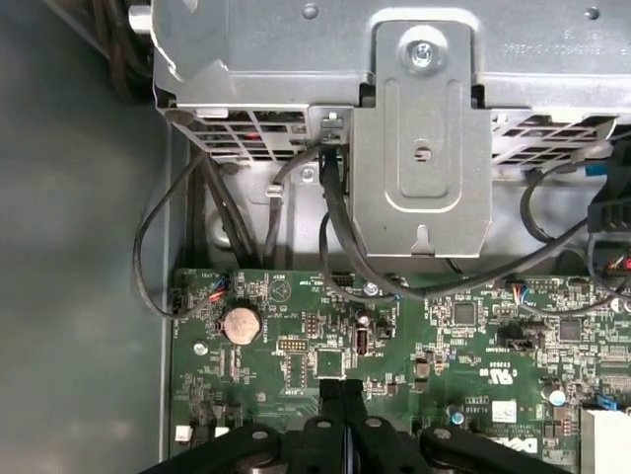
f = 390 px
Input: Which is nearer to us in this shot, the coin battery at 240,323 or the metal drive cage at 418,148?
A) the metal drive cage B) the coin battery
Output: A
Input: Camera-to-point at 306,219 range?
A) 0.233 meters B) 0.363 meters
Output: A
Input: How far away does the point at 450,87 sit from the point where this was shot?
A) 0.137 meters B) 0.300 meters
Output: A
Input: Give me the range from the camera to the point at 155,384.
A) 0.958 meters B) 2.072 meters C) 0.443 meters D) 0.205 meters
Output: D
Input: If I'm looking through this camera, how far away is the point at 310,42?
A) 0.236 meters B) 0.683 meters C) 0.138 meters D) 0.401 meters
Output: C
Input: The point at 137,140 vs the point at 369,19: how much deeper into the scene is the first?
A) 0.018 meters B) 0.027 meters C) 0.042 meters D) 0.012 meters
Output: C
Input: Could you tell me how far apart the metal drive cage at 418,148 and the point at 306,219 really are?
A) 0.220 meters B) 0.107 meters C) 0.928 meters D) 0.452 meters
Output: B
